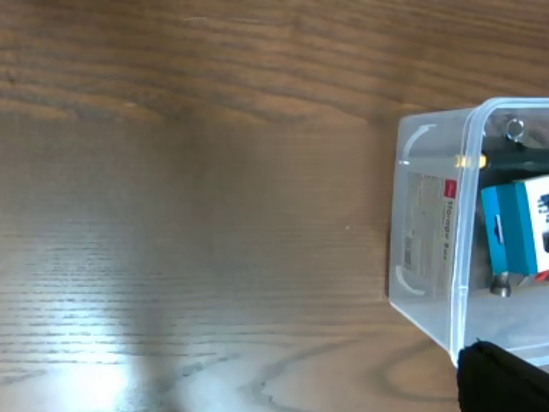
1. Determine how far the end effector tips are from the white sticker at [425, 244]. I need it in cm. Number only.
29.2
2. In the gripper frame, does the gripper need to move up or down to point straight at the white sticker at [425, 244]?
down
